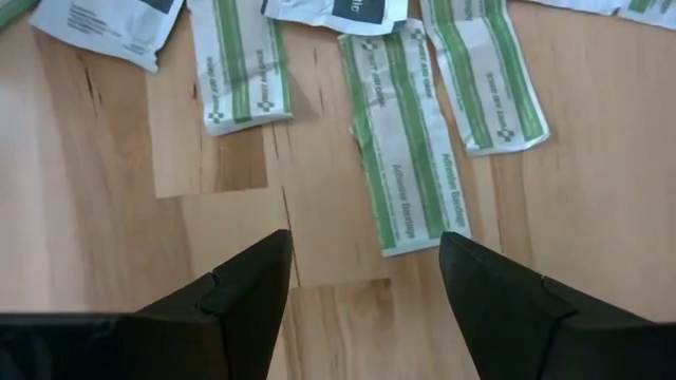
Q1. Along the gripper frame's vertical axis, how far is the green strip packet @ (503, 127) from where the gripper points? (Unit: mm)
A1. Up 35 millimeters

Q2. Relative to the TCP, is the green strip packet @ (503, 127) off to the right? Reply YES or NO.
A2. YES

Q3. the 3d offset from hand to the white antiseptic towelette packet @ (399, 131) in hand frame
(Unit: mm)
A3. Right 12 millimeters; up 33 millimeters; forward 35 millimeters

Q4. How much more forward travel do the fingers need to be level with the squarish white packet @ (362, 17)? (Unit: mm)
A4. 52 millimeters

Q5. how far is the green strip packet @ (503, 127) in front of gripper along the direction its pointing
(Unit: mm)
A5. 37 millimeters

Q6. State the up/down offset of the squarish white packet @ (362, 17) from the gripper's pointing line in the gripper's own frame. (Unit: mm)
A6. Up 75 millimeters

